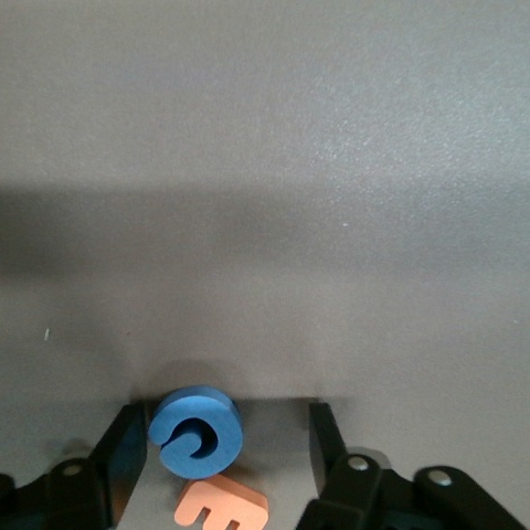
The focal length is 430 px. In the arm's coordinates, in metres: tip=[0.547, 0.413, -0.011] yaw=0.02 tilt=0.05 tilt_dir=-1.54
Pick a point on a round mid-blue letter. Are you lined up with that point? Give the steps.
Round mid-blue letter: at (195, 430)
Going straight down, the gripper lands at: (226, 422)
Gap right in the image ≈ -0.009 m
Gap up in the image ≈ 0.006 m
Image right, in the arm's axes = (cos(yaw), sin(yaw)) = (cos(0.02), sin(0.02)) = (1.000, 0.020)
Image up, in the arm's axes = (-sin(yaw), cos(yaw)) = (-0.020, 1.000)
Move = gap right × image right + gap up × image up = -0.009 × (1.000, 0.020) + 0.006 × (-0.020, 1.000) = (-0.009, 0.006) m
New position = tip + move = (0.547, 0.413) + (-0.009, 0.006) = (0.538, 0.419) m
Distance to move = √((-0.009)² + 0.006²) = 0.011 m
Lined up (within 0.02 m)? 0.011 < 0.02, so yes
